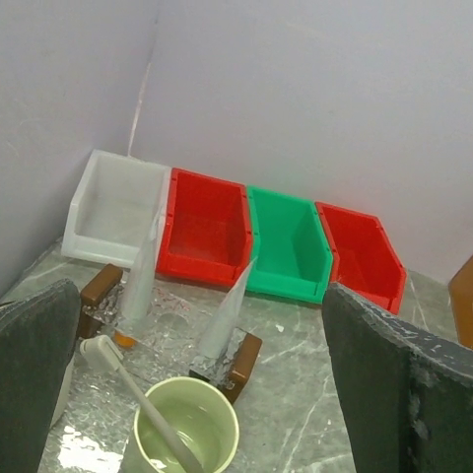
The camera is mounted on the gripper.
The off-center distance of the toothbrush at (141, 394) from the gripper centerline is 5 cm left.
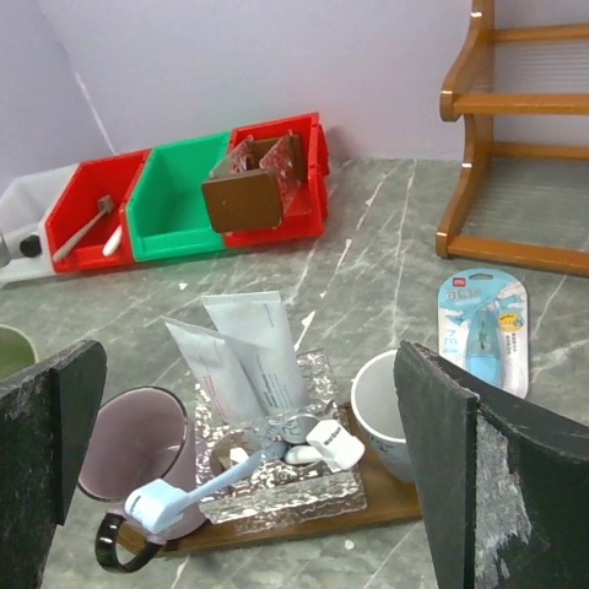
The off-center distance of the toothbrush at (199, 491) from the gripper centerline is 3 cm left.
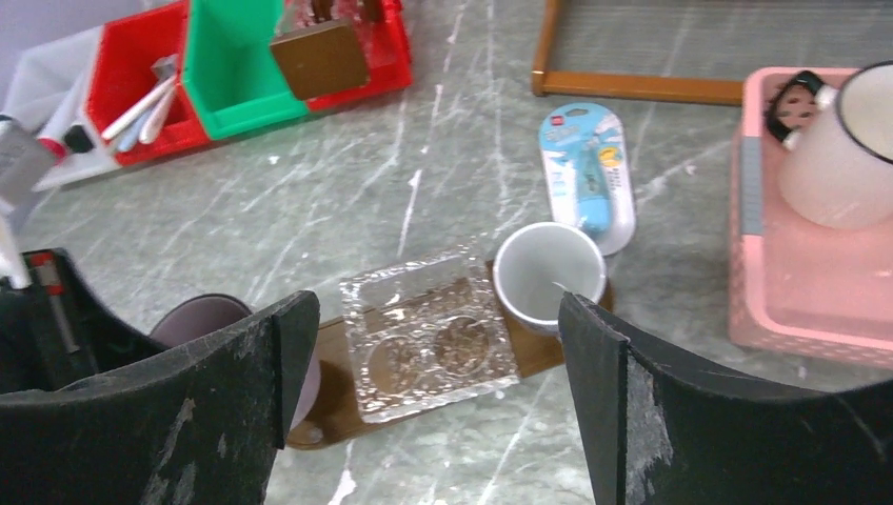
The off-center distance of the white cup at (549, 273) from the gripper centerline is 8 cm right.
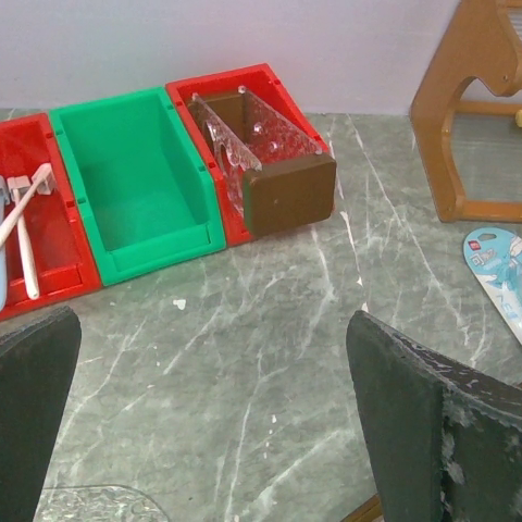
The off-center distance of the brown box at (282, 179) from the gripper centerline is 5 cm right.
